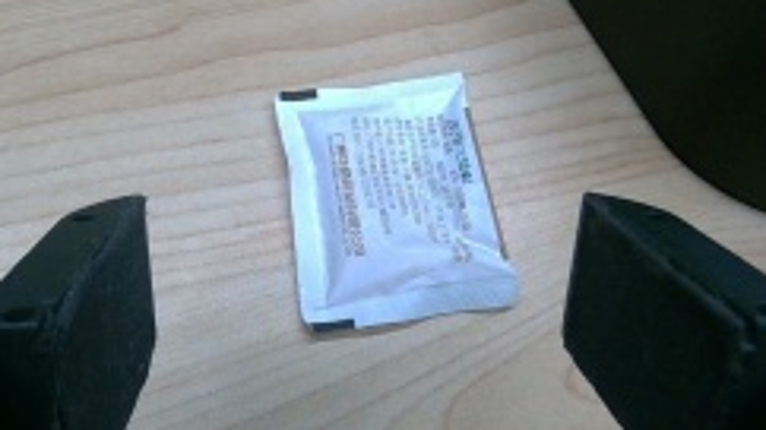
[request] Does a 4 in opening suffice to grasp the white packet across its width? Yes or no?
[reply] Yes
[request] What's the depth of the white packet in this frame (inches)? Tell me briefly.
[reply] Close to 6.6 in.
